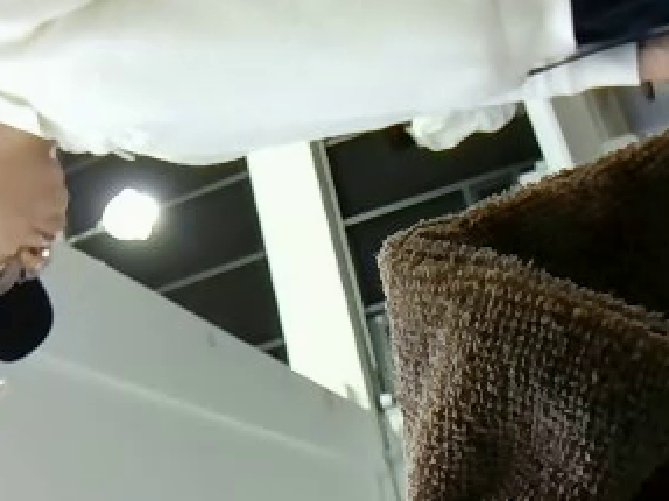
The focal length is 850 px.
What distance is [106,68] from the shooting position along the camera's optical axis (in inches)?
26.81

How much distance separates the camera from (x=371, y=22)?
26.83 inches

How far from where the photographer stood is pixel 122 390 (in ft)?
10.624

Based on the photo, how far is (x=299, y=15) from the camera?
2.204 ft

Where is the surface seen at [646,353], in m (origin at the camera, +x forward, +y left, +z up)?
(0.101, -0.039, -0.012)

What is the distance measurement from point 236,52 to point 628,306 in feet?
2.007

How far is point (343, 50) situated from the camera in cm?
69.7

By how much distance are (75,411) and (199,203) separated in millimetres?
4418

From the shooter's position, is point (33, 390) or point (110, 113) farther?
point (33, 390)

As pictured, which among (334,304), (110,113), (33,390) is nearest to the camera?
(110,113)

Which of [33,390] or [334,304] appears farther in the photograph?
[334,304]

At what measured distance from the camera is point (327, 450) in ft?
17.579

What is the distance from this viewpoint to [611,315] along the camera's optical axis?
0.104m

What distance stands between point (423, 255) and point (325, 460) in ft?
17.279

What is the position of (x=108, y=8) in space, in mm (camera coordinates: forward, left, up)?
(656, 180, 199)

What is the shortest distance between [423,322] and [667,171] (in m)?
0.044

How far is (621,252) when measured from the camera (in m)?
0.121

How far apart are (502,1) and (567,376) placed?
63.4 cm

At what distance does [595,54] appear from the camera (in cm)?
77.3

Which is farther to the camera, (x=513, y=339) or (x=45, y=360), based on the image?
(x=45, y=360)

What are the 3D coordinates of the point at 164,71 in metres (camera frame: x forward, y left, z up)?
(0.690, 0.140, 0.151)

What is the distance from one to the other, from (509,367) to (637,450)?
20mm

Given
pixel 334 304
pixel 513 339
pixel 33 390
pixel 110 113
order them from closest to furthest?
pixel 513 339 < pixel 110 113 < pixel 33 390 < pixel 334 304
